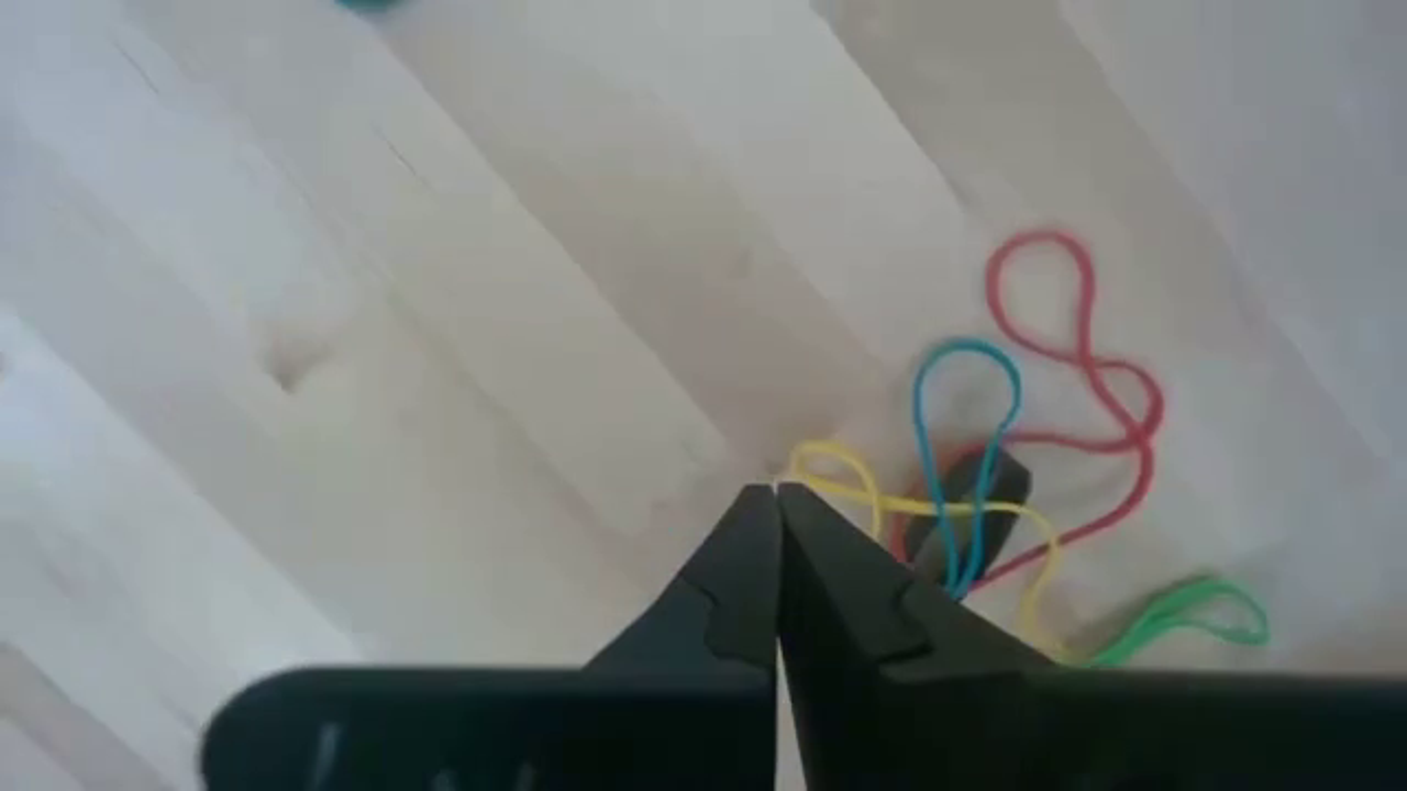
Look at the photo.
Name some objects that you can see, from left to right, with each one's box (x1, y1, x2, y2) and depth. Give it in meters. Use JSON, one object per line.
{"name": "black plastic object", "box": [904, 448, 1031, 584], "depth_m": 0.209}
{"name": "green rubber band", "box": [1077, 578, 1271, 668], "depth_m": 0.220}

